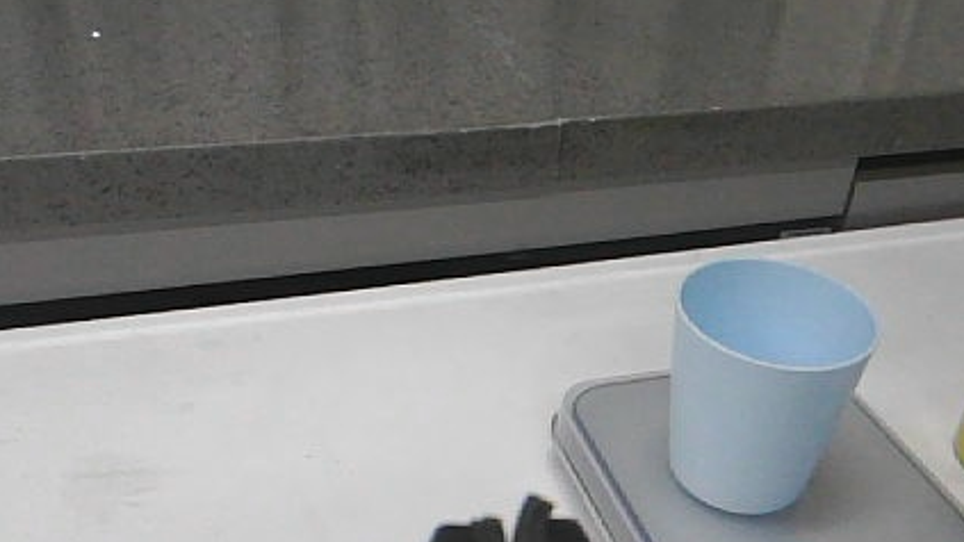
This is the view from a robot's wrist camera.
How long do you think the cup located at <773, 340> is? 4.0 inches.
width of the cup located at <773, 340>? 2.6 inches.
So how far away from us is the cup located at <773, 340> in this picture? 17.8 inches.
